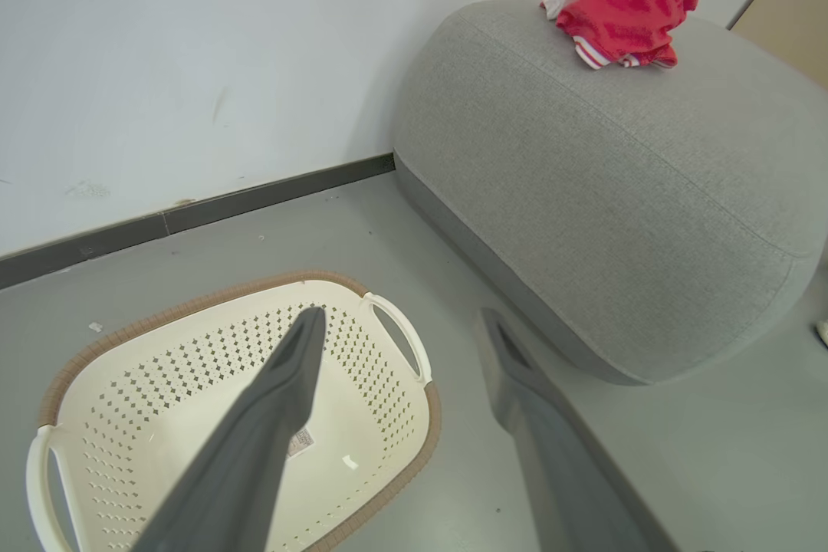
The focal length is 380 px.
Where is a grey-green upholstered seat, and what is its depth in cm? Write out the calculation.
Pixel: (607, 191)
Edge pixels: (425, 44), (801, 294)
Apparent size = √((801 − 425)² + (294 − 44)²) = 452 px
True size ≈ 51.6 cm
Distance = focal length × true size ÷ apparent size = 380 × 51.6 ÷ 452 = 43.4 cm
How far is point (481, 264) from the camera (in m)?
0.614
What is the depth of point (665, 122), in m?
0.375
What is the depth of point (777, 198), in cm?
34.3
